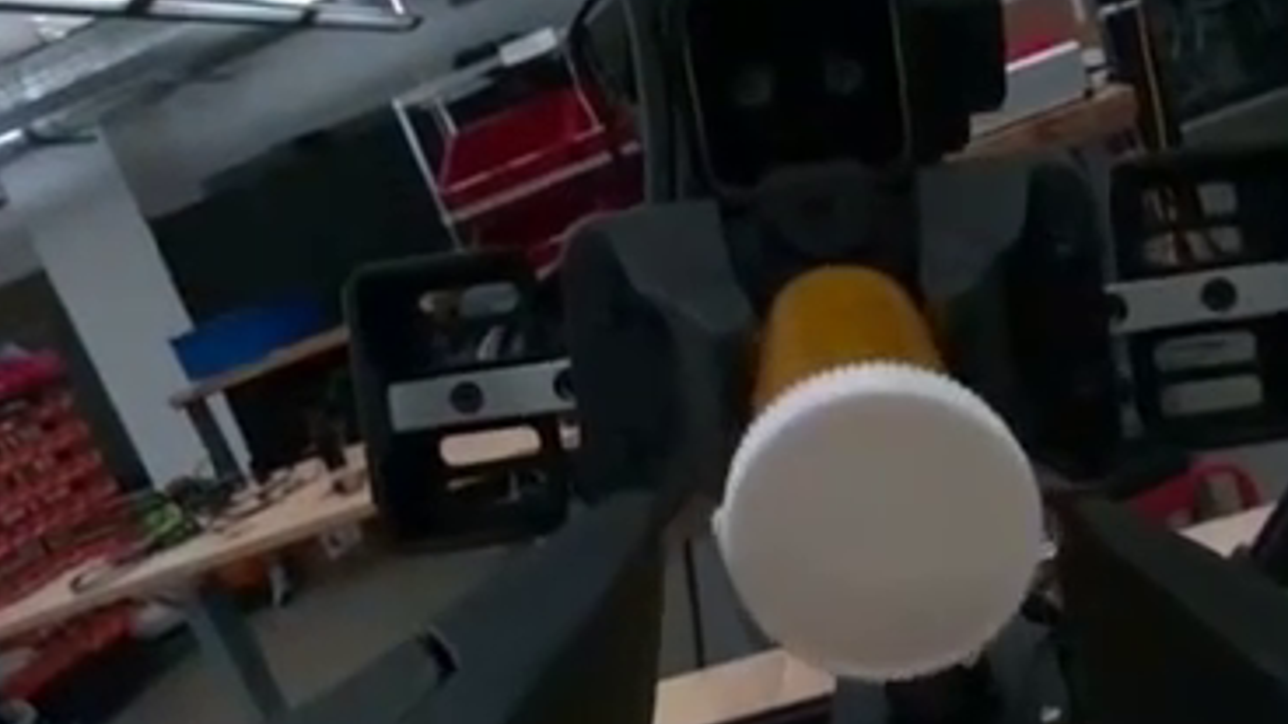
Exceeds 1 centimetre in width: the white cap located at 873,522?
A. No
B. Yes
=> B
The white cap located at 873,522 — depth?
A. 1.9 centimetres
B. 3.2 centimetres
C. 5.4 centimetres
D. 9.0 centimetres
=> D
